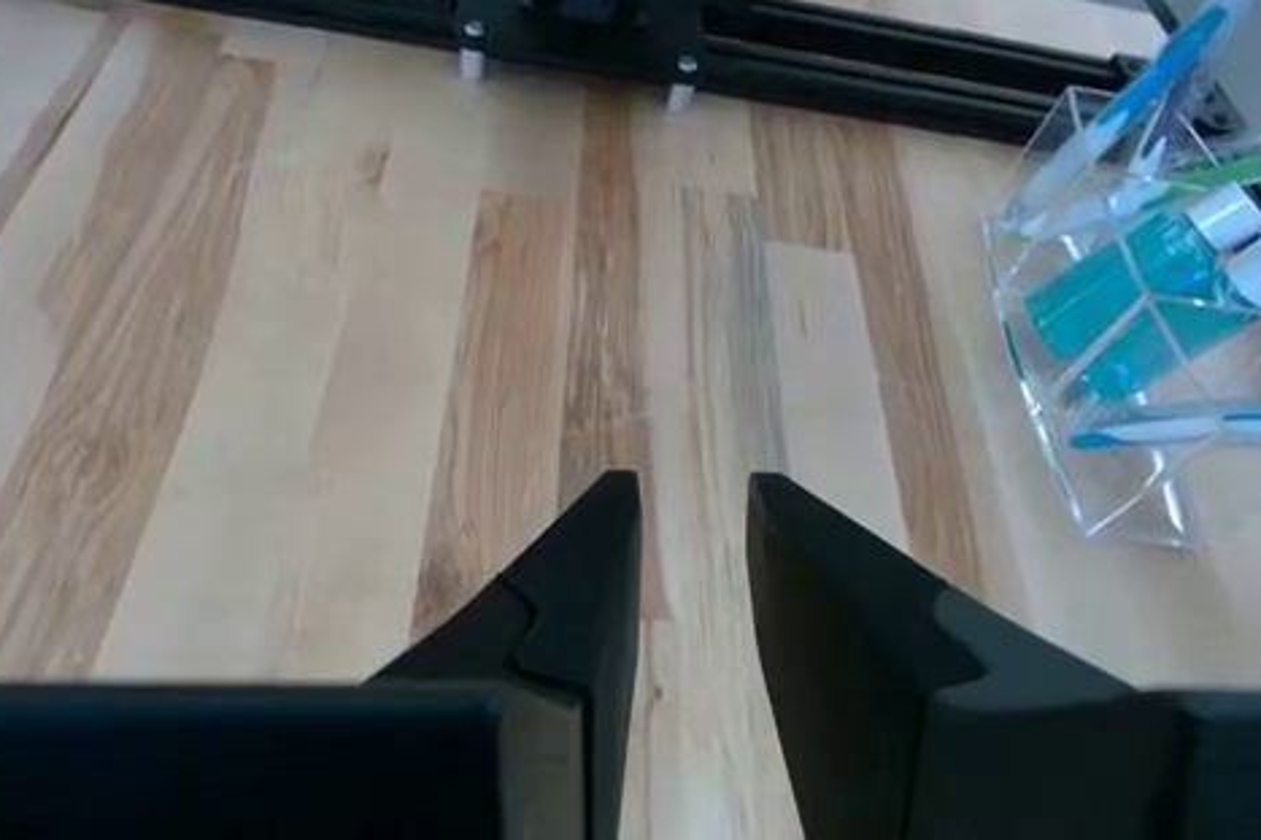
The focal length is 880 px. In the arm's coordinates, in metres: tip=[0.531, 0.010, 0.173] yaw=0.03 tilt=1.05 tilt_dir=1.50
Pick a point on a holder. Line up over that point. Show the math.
Holder: pixel (1170, 492)
Where the gripper would land: (536, 821)
Offset right in the image ~ 0.257 m
Offset up in the image ~ 0.131 m
Image right, in the arm's axes = (cos(yaw), sin(yaw)) = (cos(0.03), sin(0.03)) = (1.000, 0.030)
Image up, in the arm's axes = (-sin(yaw), cos(yaw)) = (-0.030, 1.000)
Move = offset right * image right + offset up * image up = 0.257 * (1.000, 0.030) + 0.131 * (-0.030, 1.000) = (0.253, 0.139) m
New position = tip + move = (0.531, 0.010) + (0.253, 0.139) = (0.784, 0.149) m
Length of the move = sqrt(0.253**2 + 0.139**2) = 0.289 m
Lined up already (within 0.02 m)? 0.289 >= 0.02, so no
